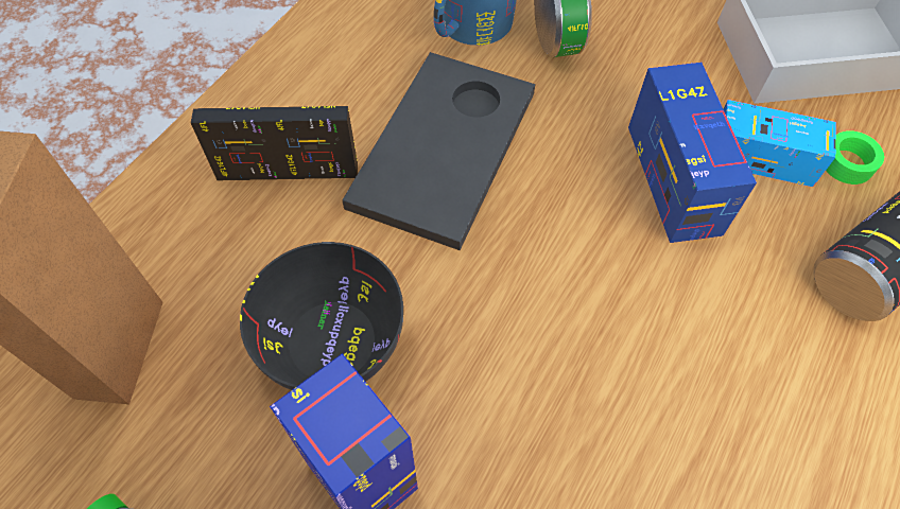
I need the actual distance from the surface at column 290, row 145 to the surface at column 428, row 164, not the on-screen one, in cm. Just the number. 12.3
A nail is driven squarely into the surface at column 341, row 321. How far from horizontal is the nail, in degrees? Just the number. 90
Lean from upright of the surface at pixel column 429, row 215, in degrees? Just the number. 90
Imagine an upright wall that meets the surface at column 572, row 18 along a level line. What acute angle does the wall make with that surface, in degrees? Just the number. 33
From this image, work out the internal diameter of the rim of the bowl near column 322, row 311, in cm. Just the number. 11.7
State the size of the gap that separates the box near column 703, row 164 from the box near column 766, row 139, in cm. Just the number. 1.3
